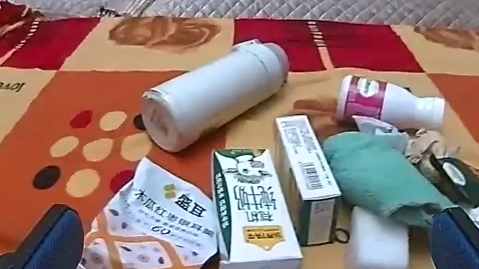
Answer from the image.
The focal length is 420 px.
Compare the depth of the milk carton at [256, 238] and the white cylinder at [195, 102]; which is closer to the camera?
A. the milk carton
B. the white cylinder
A. the milk carton
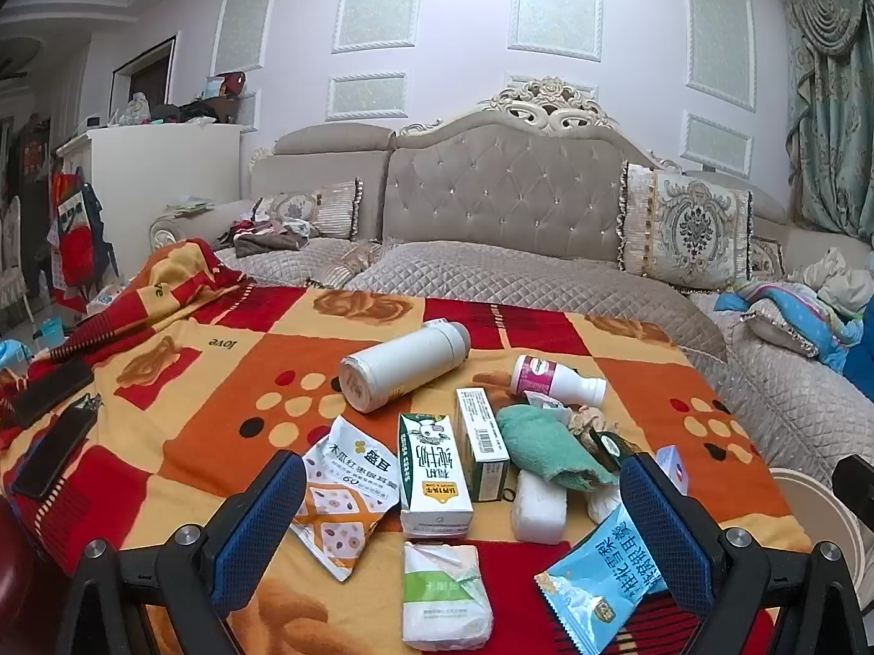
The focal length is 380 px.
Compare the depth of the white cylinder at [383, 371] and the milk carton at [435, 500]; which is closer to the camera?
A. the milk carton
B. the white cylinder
A. the milk carton
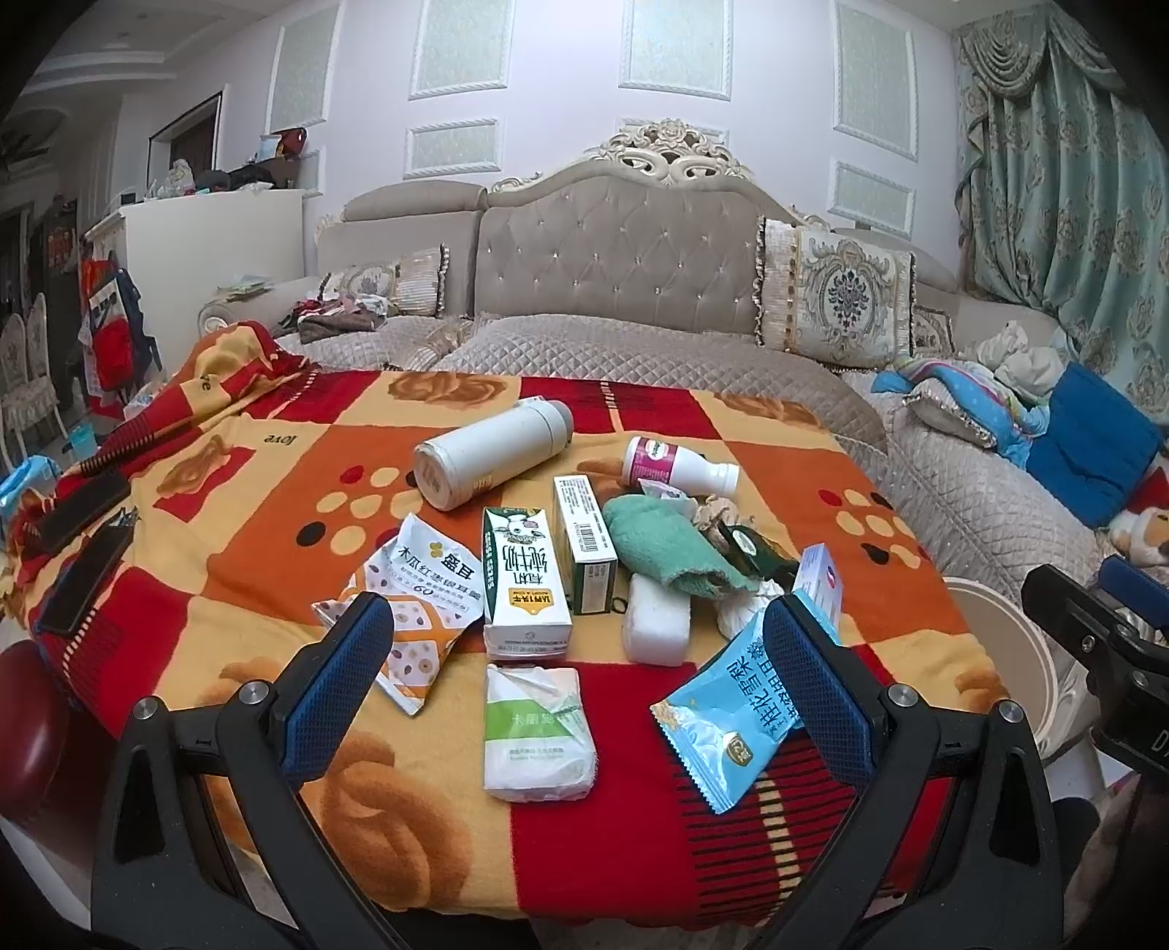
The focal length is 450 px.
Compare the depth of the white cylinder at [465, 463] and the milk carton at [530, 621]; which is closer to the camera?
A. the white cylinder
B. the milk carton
B. the milk carton
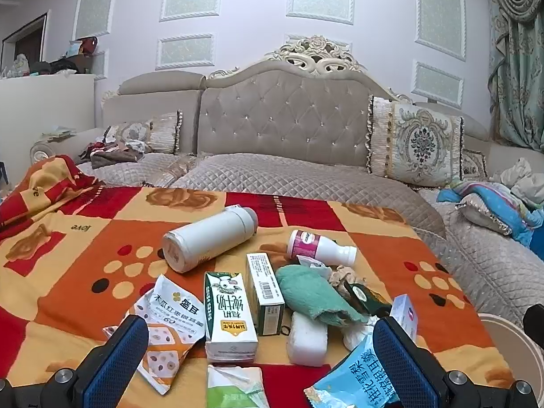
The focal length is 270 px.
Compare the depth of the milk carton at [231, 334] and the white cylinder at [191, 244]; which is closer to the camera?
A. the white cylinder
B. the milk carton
B. the milk carton
